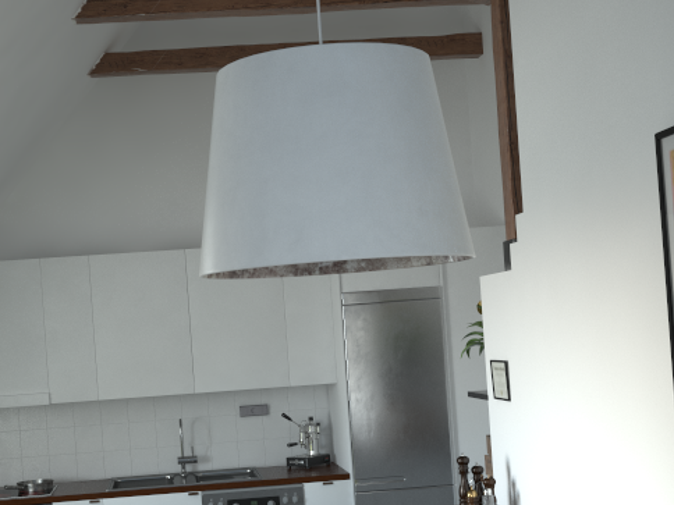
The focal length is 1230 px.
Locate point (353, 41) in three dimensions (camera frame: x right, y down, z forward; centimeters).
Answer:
(10, -133, 796)

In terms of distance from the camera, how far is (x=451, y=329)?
7.60m

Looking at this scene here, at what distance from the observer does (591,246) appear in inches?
174

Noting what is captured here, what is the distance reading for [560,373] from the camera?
190 inches

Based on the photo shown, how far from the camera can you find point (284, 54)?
2.92 metres

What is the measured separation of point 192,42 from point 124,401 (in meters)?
2.42

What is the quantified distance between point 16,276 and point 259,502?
2.05 metres

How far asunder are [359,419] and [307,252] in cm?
475

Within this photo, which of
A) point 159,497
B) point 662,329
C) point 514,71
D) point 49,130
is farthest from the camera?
point 49,130

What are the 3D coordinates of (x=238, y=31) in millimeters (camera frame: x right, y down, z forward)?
(-657, -1467, 8307)

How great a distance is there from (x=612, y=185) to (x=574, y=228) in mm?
411

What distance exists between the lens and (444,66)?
8488 mm

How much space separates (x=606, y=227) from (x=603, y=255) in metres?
0.10

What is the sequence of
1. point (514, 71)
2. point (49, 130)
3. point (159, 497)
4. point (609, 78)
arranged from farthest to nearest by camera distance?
point (49, 130)
point (159, 497)
point (514, 71)
point (609, 78)

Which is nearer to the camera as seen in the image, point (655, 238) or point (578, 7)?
point (655, 238)

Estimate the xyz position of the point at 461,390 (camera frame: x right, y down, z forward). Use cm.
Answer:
(76, 85, 758)

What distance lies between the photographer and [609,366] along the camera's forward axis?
430cm

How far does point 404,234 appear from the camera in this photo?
285 centimetres

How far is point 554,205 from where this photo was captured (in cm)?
479

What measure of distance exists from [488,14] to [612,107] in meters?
3.88

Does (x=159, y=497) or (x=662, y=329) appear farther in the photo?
(x=159, y=497)

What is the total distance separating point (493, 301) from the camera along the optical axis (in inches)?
225

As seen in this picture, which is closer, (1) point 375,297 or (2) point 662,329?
(2) point 662,329
